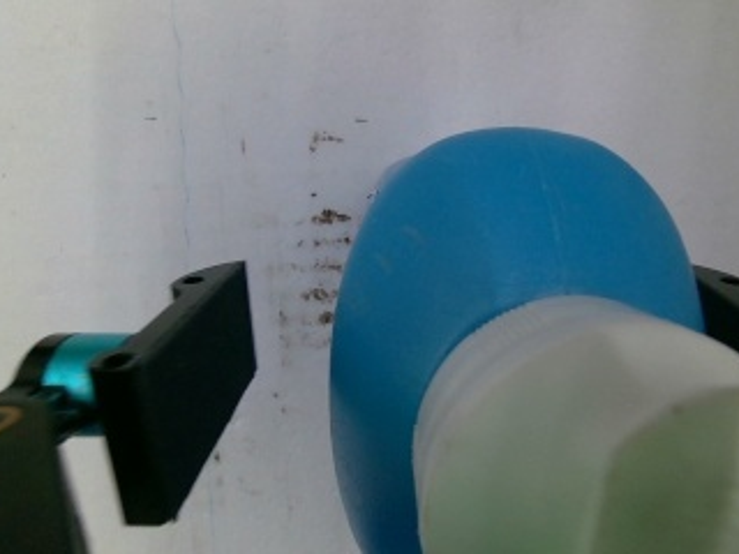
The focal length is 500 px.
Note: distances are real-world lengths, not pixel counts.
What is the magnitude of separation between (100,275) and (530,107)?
0.659ft

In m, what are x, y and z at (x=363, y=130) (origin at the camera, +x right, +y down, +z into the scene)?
(-0.002, -0.063, 0.216)

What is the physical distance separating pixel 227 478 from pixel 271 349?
67 mm

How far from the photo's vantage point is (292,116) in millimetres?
216

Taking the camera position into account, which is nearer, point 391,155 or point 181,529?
point 391,155

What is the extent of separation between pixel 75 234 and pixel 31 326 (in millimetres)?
46

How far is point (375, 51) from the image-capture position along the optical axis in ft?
0.694

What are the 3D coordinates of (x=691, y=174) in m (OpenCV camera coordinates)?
(0.147, -0.047, 0.217)

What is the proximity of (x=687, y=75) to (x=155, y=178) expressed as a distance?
0.236m

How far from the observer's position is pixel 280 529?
246 mm

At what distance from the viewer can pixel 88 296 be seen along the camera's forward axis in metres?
0.228

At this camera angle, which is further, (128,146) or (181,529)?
(181,529)

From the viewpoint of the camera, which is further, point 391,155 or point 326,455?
point 326,455

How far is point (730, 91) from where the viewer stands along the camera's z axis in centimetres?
21.1

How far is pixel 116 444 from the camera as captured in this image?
73 millimetres

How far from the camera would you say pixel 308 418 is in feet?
0.775

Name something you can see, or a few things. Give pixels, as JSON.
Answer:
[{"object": "blue bottle", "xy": [509, 287]}]

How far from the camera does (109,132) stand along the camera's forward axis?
0.218 m
